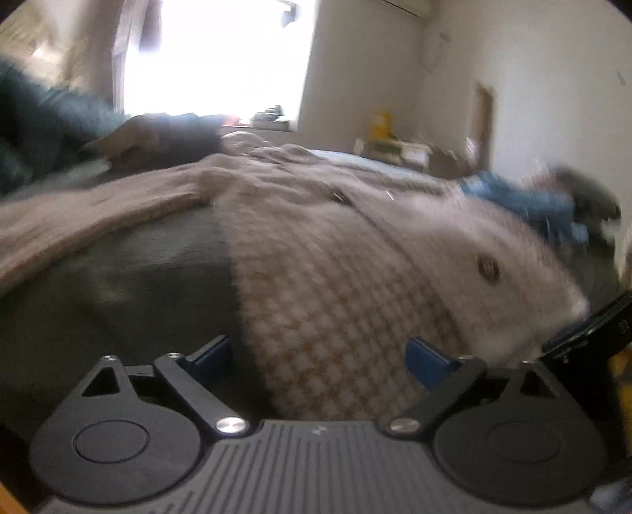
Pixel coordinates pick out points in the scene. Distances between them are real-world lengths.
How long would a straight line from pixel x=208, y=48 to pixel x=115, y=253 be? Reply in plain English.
The estimated distance from pixel x=115, y=253 to pixel x=208, y=48 is 9.5 feet.
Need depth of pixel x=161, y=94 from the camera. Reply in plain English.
The estimated depth of pixel x=161, y=94 from the camera is 6.8 feet.
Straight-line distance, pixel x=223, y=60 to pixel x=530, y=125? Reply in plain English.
The straight-line distance between pixel x=223, y=60 and pixel x=530, y=125 is 8.6 feet.
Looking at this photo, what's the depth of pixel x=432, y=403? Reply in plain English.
Looking through the camera, pixel x=432, y=403 is about 0.2 feet away.
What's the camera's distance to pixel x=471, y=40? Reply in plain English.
From the viewpoint of this photo, pixel x=471, y=40 is 5.8 feet away.
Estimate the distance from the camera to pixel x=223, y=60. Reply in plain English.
The estimated depth of pixel x=223, y=60 from the camera is 7.0 feet.
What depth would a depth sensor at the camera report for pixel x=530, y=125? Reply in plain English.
From the viewpoint of this photo, pixel x=530, y=125 is 5.0 feet away.
